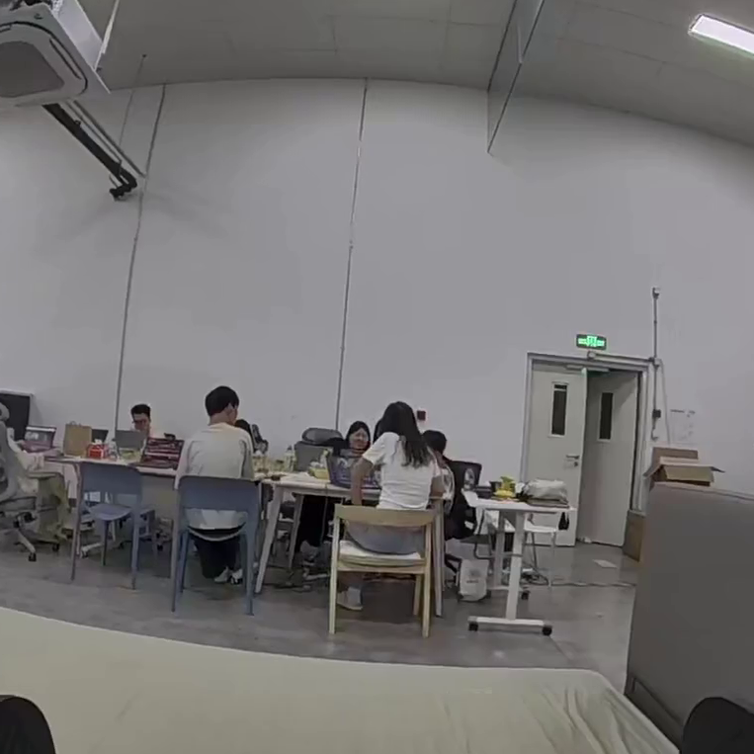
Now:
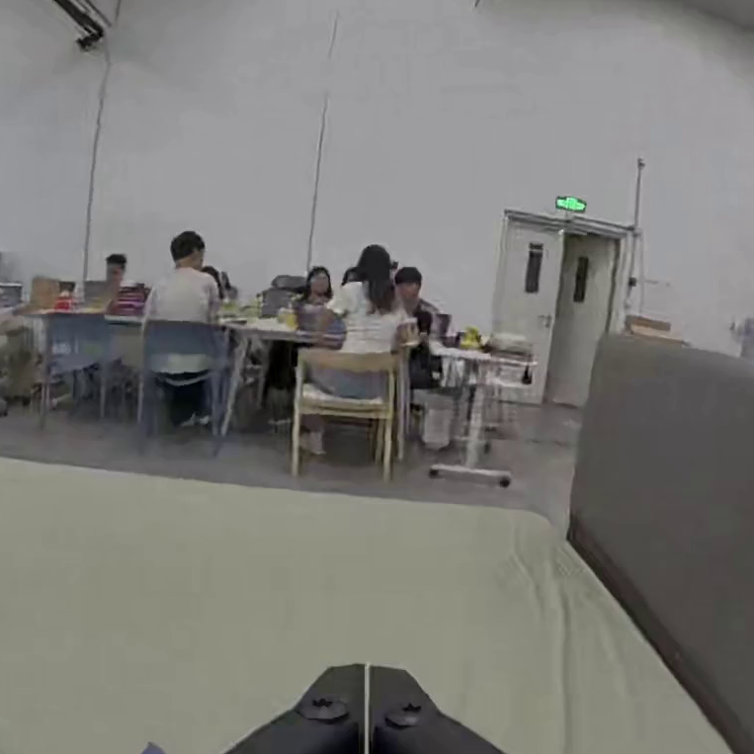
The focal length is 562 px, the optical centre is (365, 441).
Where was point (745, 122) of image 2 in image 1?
[752, 237]
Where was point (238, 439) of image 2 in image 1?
[273, 594]
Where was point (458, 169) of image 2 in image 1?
[480, 315]
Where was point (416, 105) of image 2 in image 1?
[437, 253]
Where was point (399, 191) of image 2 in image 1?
[424, 339]
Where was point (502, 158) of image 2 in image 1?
[522, 301]
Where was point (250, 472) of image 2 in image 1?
[286, 633]
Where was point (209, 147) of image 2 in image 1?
[239, 298]
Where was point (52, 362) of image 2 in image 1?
[84, 509]
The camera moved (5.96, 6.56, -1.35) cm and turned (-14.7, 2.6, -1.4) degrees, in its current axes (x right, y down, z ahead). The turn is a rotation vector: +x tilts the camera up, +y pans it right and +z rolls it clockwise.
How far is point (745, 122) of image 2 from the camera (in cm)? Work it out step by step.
Match in image 1: (752, 237)
Lens distortion: too large to triangulate
Depth ≈ 544.2 cm
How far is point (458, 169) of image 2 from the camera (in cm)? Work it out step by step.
Match in image 1: (480, 315)
Lens distortion: too large to triangulate
Depth ≈ 557.0 cm
